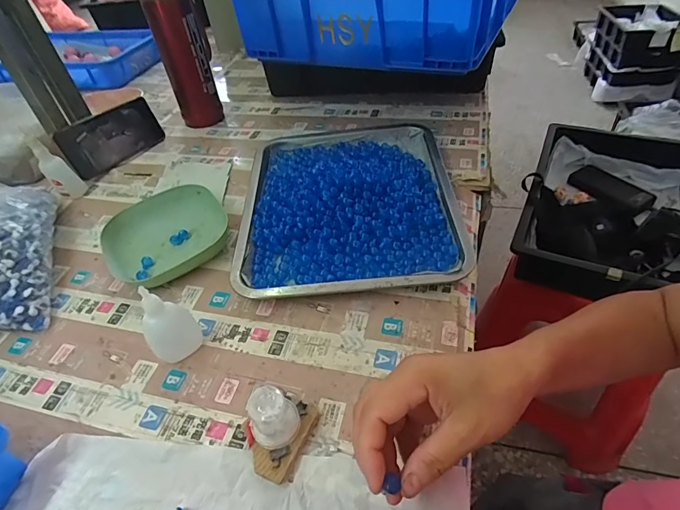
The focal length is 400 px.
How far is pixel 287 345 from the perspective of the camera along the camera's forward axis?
1.301 feet

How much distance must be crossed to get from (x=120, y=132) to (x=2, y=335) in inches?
13.97

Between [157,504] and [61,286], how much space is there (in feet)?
1.00

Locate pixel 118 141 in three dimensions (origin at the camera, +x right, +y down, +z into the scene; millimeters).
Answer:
(-356, -182, 650)

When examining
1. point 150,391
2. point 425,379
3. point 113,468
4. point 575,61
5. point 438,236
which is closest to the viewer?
point 425,379

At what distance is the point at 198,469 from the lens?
0.32 metres

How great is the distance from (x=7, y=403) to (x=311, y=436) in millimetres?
297

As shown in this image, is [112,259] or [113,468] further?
[112,259]

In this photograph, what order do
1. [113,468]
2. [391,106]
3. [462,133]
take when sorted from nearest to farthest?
1. [113,468]
2. [462,133]
3. [391,106]

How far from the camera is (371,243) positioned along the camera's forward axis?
458 millimetres

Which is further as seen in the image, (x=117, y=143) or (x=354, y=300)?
(x=117, y=143)

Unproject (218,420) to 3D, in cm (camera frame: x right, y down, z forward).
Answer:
(-10.6, 14.4, 35.3)

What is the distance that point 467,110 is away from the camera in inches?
26.66

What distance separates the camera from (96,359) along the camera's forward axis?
40.8cm

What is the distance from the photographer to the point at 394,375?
0.875 ft

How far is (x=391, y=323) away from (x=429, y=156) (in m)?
0.26

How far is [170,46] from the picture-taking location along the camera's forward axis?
0.66 m

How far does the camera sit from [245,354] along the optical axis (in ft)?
1.30

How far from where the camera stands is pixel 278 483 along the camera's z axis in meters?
0.31

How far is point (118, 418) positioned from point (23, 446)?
0.271 ft

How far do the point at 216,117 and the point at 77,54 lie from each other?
63.5 centimetres

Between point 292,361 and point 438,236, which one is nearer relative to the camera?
point 292,361

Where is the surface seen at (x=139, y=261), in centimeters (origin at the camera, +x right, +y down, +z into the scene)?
(-24.2, 0.8, 48.8)
